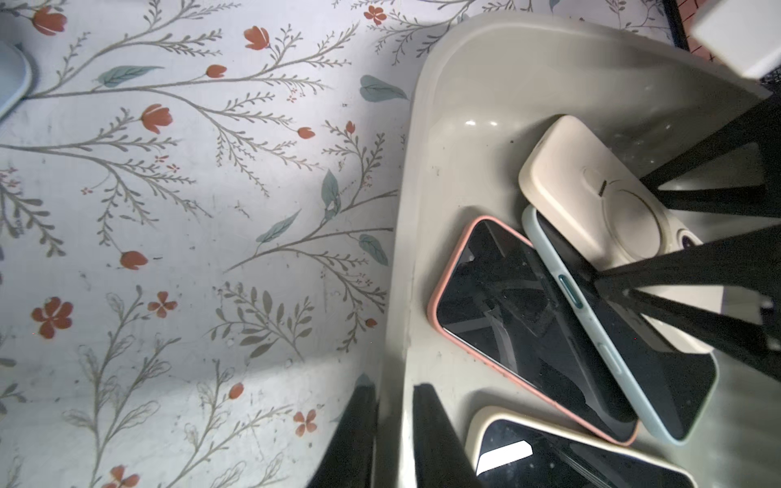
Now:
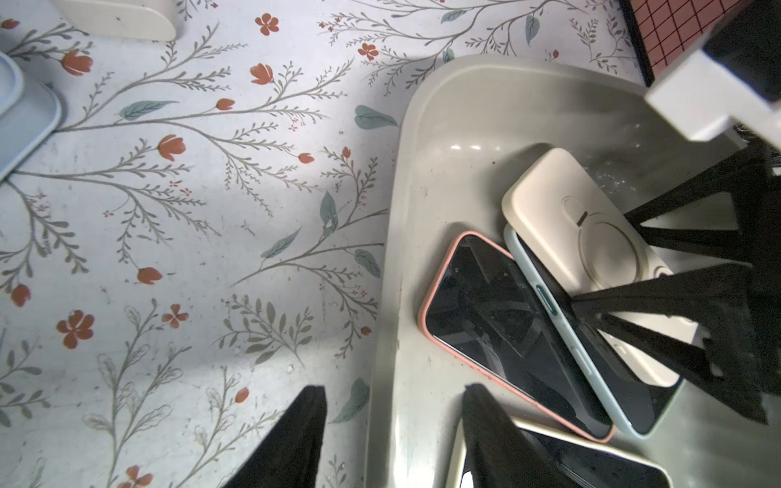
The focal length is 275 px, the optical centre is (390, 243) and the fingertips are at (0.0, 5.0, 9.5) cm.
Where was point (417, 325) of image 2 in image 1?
[427, 317]
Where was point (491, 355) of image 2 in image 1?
[506, 351]
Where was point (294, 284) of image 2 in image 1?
[293, 271]
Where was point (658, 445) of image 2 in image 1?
[682, 448]
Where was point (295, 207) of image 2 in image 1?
[294, 187]
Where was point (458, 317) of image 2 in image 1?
[471, 309]
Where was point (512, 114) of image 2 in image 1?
[533, 84]
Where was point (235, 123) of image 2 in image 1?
[228, 93]
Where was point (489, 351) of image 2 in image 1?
[504, 347]
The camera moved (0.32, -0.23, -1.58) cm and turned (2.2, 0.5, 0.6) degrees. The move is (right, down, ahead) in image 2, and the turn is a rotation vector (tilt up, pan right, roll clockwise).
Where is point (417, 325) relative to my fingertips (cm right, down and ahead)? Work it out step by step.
In image 1: (427, 317)
Lens distortion: small
Corrected for the turn = (427, 317) rotated by (-2.2, -0.5, -0.6) degrees = (426, 328)
Shift in x = 426 - 417 = 9 px, too small to triangulate
Depth by eye ≈ 17.1 cm
Right of the camera ≈ 1.7 cm
Down from the camera ≈ 4.8 cm
Offset = (right, down, depth) - fingertips = (1.7, 4.8, 17.1) - (0.0, 5.0, 9.5) = (1.7, -0.2, 7.6) cm
Would closing now pinch that exact spot? no
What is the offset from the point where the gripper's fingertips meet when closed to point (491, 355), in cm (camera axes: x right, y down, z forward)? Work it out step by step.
In image 1: (506, 351)
Lens distortion: small
Corrected for the turn = (506, 351) rotated by (-2.2, -0.5, -0.6) degrees = (506, 362)
Shift in x = 506 - 491 = 15 px
Pixels from centre = 506 - 390 = 116 px
Depth = (focal length × move right - pixels from centre × move ahead) / shift = (275 × 0.32 - 116 × (-1.58)) / 15 = (88 - (-183.28)) / 15 = 271.28 / 15 = 18.1 cm
Right of the camera ≈ 6.7 cm
Down from the camera ≈ 6.9 cm
Offset = (right, down, depth) - fingertips = (6.7, 6.9, 18.1) - (0.0, 5.0, 9.5) = (6.7, 1.9, 8.6) cm
Would closing now pinch that exact spot? no
